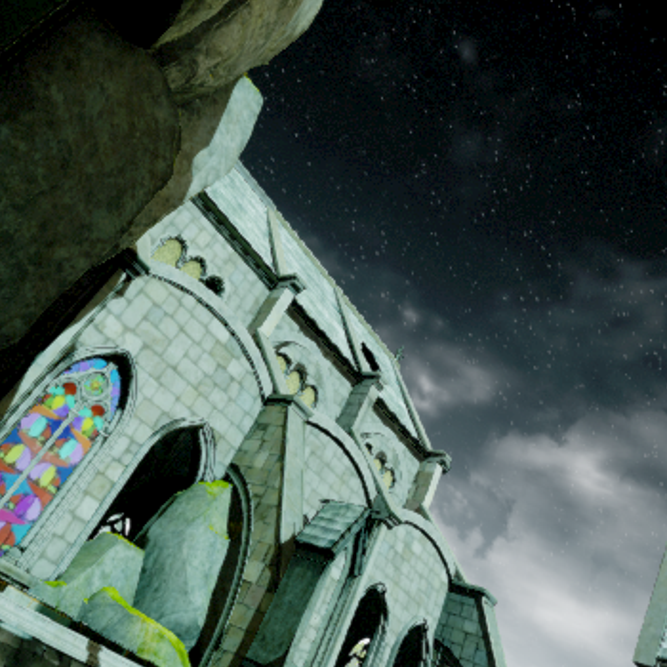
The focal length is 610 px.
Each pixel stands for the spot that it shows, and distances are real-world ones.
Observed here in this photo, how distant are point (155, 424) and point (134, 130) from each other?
30.0 ft

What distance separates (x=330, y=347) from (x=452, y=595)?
10172 mm

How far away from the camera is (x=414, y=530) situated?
22755 mm

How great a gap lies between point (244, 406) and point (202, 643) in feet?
18.3

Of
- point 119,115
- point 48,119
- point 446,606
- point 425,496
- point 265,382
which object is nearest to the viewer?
point 48,119

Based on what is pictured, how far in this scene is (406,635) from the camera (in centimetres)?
2404

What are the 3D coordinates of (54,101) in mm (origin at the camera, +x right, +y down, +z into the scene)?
(-2875, -2416, 6208)

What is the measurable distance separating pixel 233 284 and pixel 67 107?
48.7ft

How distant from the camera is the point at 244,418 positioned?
1725cm

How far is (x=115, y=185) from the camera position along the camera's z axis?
301 inches

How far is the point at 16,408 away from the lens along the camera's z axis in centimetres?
1279

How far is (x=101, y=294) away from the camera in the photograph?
13824mm

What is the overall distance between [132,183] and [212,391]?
9240 mm

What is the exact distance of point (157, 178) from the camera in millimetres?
8428

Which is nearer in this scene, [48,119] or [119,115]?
[48,119]

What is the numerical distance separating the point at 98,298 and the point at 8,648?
21.6ft

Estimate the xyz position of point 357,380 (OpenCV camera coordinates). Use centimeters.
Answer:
(105, 179, 2577)

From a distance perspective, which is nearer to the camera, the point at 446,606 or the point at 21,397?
the point at 21,397

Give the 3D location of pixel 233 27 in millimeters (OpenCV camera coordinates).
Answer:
(-1626, -4999, 9458)

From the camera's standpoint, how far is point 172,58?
864cm

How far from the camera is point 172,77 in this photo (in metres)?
8.92

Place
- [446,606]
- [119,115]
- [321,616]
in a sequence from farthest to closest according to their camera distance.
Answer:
[446,606]
[321,616]
[119,115]

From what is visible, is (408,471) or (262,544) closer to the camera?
(262,544)
